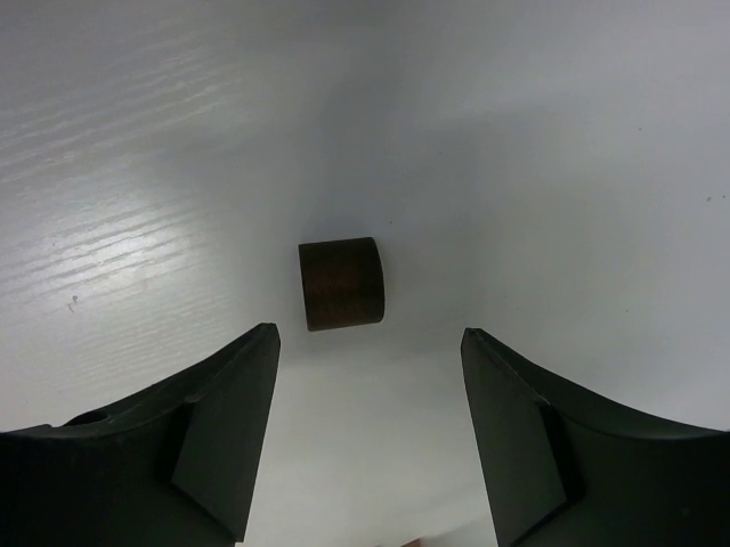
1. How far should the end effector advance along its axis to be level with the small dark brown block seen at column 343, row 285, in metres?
about 0.026 metres
